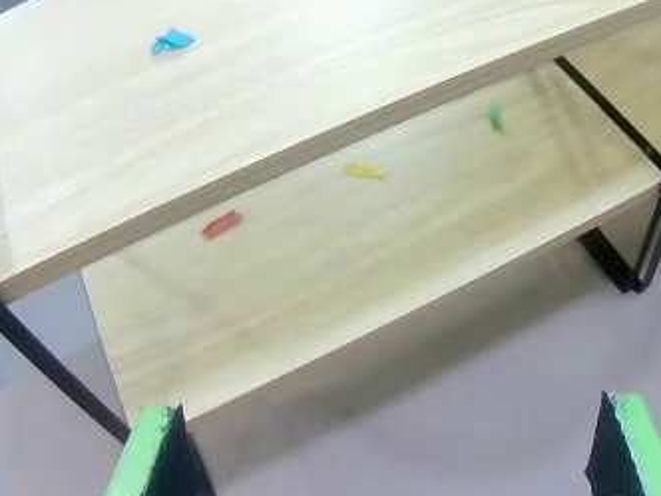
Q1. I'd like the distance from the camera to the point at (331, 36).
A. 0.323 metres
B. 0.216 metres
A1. A

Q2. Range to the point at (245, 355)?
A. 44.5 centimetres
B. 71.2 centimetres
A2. A

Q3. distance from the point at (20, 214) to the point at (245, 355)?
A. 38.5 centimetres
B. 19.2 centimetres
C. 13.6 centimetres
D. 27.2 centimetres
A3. B

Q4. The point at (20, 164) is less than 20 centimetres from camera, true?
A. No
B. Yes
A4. A

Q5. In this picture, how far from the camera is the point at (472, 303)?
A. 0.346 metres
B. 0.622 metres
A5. B

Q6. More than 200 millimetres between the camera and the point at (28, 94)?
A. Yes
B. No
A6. A

